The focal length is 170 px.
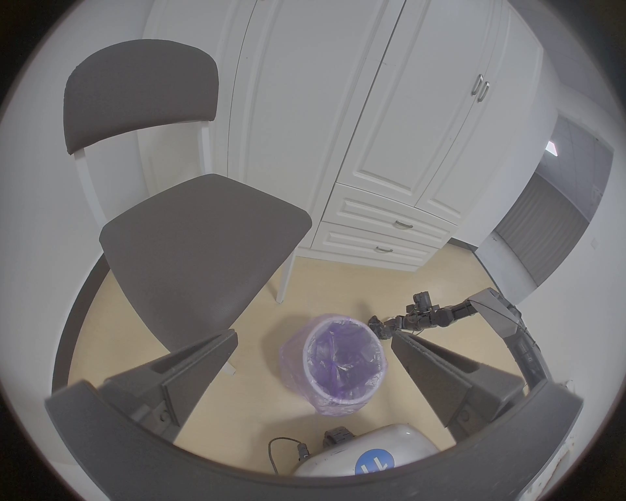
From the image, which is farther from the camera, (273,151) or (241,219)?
(273,151)

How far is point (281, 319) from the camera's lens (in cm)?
64.4

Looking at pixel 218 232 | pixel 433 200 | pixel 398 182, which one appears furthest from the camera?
pixel 433 200

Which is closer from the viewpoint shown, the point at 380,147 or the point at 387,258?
the point at 380,147

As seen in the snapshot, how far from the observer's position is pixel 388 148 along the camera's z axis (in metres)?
0.513

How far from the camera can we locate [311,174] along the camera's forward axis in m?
0.578

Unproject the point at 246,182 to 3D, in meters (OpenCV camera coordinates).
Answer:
(-0.249, -0.258, 0.581)

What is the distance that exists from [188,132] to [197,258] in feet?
1.660

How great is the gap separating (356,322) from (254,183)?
59.0cm

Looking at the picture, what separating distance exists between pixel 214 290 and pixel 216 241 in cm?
9.9

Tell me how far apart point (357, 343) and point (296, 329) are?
0.876ft

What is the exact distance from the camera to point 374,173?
1.915ft

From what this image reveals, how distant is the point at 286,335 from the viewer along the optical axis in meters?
0.606

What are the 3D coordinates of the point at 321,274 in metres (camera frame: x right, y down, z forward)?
(0.044, 0.118, 0.868)

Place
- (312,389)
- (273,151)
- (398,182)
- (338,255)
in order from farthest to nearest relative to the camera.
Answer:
(338,255) → (398,182) → (273,151) → (312,389)

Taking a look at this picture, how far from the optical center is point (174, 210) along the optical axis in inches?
11.51

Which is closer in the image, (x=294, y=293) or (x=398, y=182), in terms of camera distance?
(x=398, y=182)

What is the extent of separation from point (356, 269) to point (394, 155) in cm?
63.0

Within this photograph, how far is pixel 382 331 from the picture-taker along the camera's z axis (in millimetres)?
668

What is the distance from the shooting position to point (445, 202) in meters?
0.678

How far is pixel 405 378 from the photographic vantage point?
57.2 centimetres

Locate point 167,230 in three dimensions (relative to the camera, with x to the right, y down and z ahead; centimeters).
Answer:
(-27.1, -3.9, 25.3)

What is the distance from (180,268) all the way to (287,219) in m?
0.233
